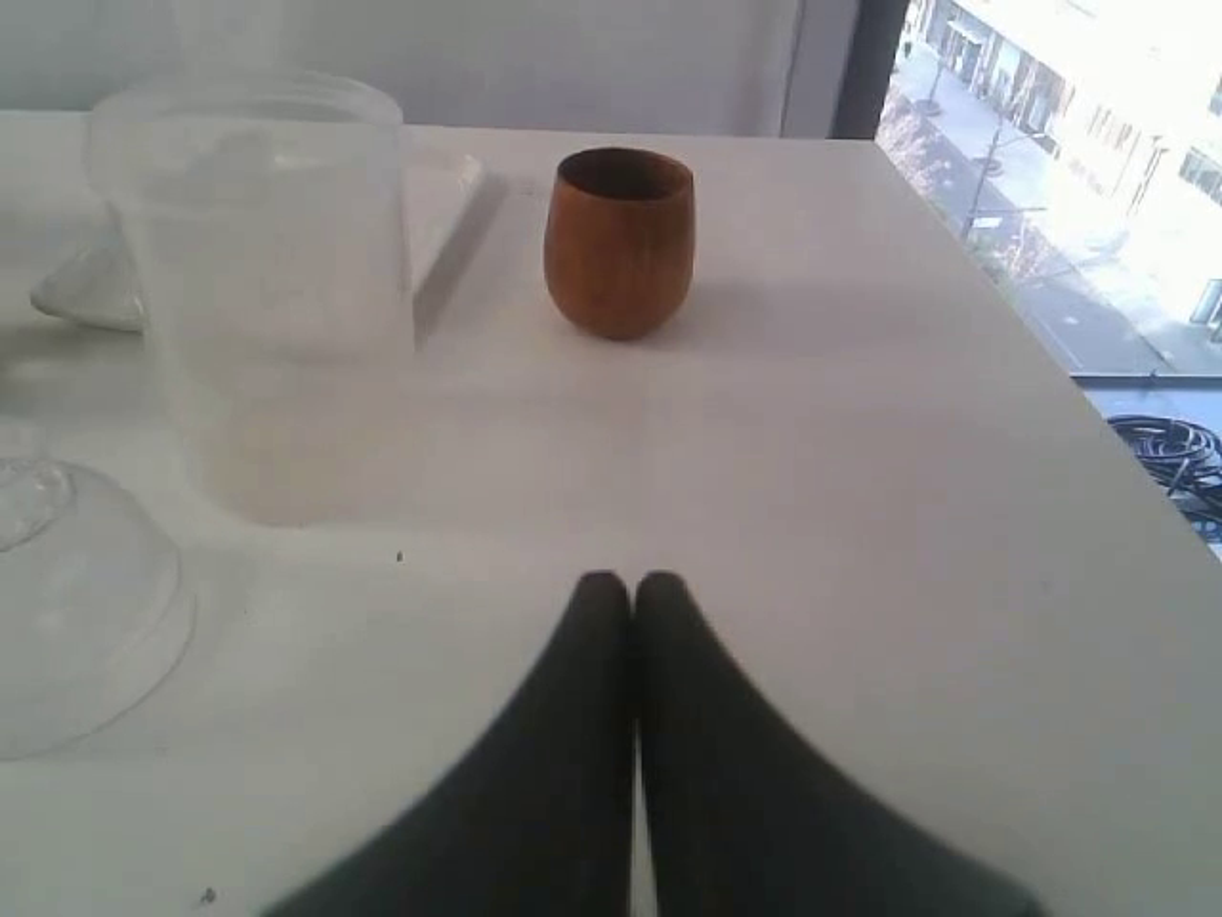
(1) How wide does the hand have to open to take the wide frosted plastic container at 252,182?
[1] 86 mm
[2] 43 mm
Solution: [1] 86 mm
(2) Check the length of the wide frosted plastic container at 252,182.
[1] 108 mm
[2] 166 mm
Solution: [2] 166 mm
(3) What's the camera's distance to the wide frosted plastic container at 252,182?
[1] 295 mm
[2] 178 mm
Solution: [1] 295 mm
